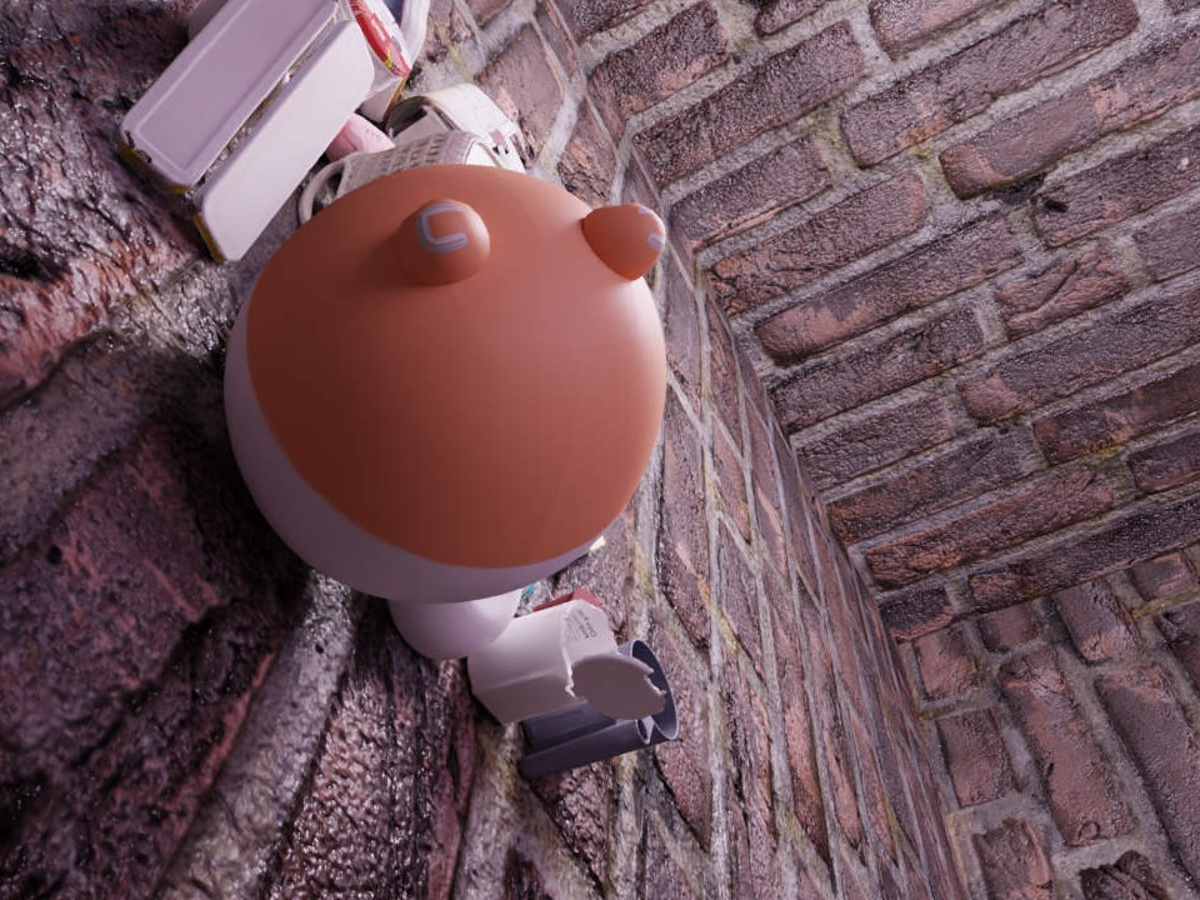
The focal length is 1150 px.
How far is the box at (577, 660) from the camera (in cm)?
84.4
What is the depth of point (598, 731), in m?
0.87
